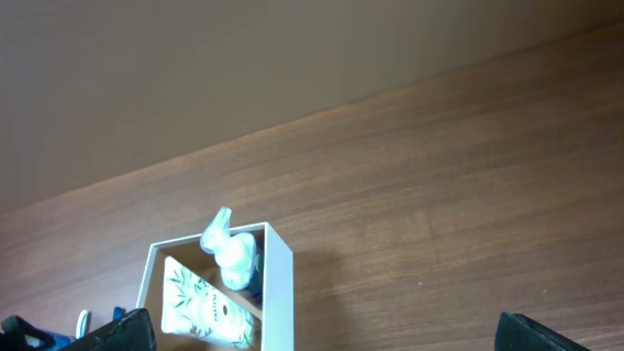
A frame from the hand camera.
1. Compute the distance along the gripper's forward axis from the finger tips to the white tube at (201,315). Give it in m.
0.215 m
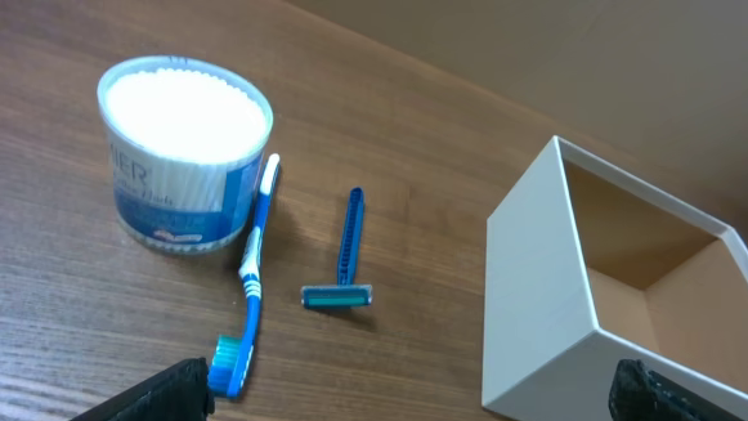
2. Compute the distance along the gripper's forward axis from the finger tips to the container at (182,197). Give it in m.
0.129 m
